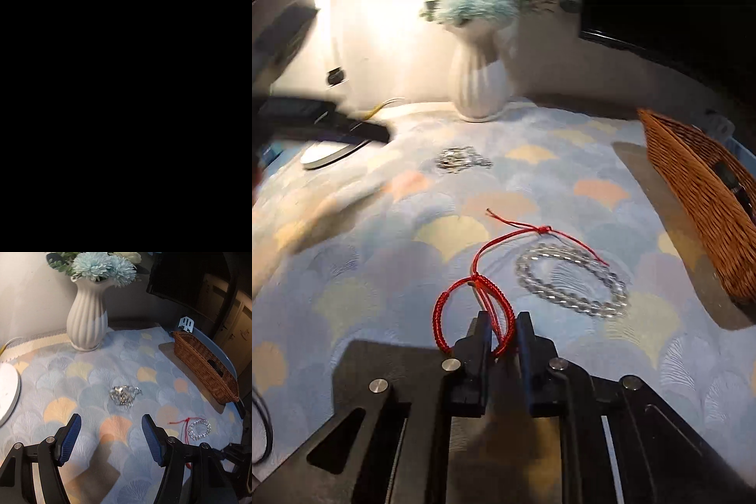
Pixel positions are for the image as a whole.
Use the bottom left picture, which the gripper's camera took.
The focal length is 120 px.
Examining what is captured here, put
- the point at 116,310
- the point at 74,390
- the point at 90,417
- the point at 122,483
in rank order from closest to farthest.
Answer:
1. the point at 122,483
2. the point at 90,417
3. the point at 74,390
4. the point at 116,310

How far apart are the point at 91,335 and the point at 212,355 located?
44.3cm

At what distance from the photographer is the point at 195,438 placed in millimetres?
190

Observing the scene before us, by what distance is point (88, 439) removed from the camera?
5.83 inches

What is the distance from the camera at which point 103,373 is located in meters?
0.235

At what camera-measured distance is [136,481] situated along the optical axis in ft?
0.400

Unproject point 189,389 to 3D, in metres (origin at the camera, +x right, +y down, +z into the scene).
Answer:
(0.166, 0.026, 0.279)

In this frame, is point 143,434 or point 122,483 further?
point 143,434

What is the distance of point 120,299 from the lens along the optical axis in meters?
0.322

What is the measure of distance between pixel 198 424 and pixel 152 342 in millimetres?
278

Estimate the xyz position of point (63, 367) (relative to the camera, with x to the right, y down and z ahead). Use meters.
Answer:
(-0.125, -0.022, 0.218)

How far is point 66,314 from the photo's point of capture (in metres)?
0.253

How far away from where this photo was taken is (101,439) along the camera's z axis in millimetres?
154

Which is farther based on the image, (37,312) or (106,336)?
(106,336)

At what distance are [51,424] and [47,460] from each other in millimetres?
120

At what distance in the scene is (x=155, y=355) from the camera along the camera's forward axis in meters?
0.331

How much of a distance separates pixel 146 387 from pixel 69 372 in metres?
0.157
